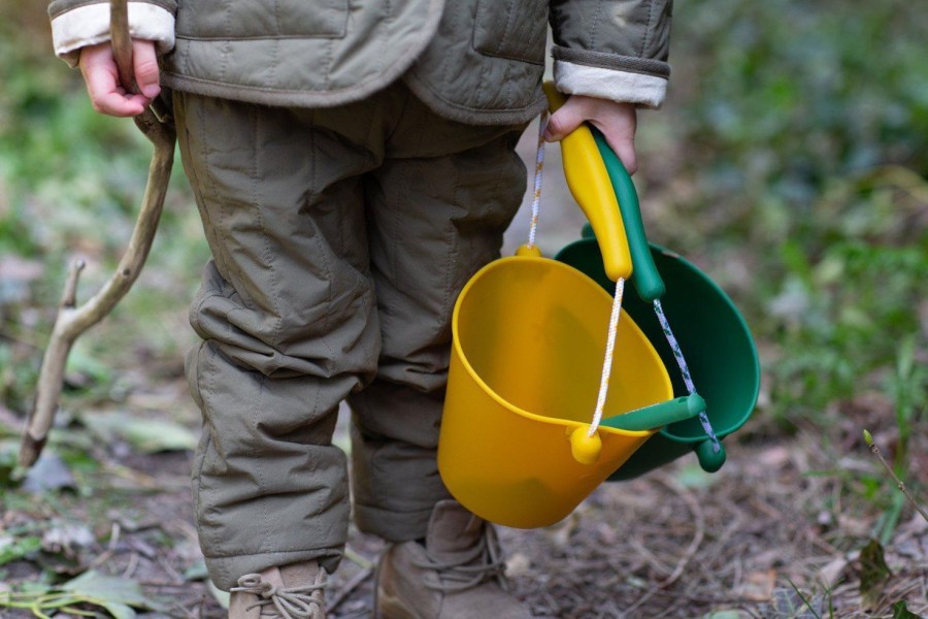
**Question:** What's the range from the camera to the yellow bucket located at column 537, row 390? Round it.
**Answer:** Approx. 114 cm.

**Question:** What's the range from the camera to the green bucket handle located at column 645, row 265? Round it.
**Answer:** Approx. 101 cm.

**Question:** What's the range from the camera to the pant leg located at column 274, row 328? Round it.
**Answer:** Approx. 101 cm.

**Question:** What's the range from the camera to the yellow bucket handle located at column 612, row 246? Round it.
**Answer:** Approx. 101 cm.

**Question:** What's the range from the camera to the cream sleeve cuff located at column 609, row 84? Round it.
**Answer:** Approx. 103 cm.

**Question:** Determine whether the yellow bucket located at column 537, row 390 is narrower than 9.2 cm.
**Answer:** No.

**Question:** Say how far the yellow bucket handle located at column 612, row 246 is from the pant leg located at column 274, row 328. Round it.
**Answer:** Approx. 23 cm.

